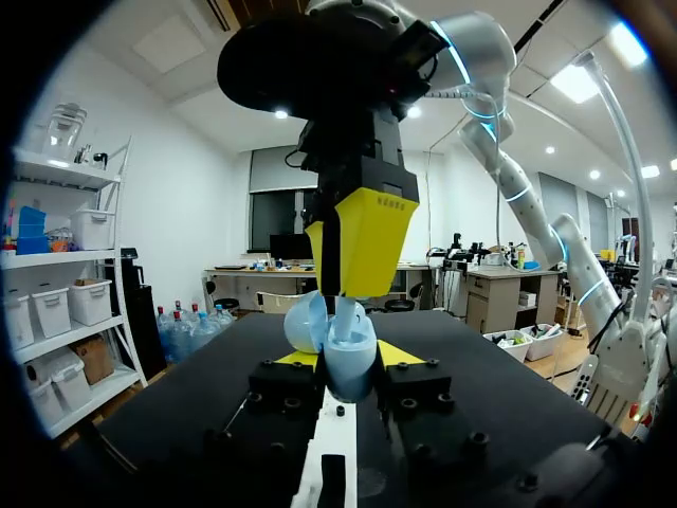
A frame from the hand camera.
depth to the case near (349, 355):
84 millimetres.
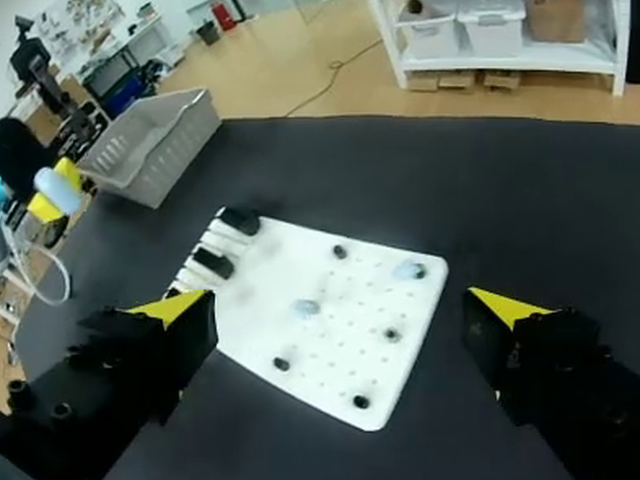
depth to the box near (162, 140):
506 millimetres.
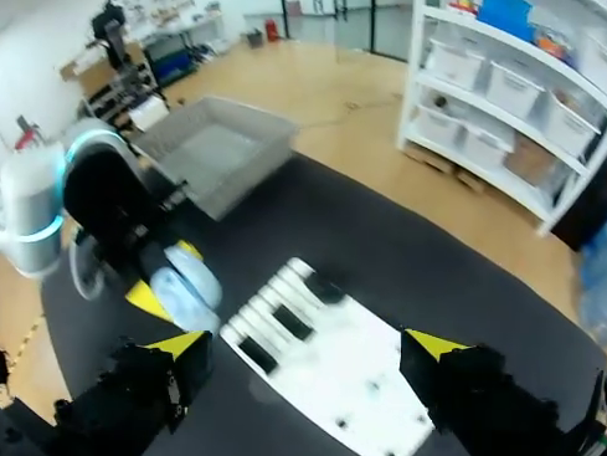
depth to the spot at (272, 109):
2060 millimetres.
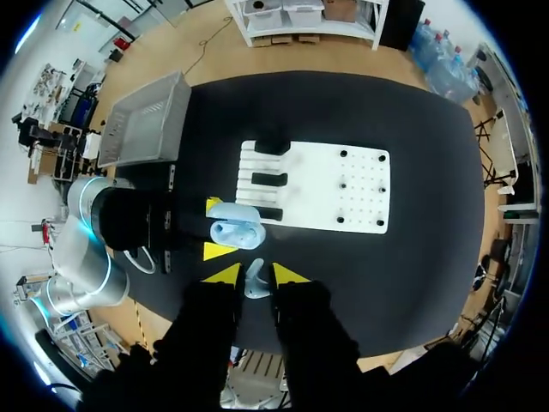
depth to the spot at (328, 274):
308 millimetres.
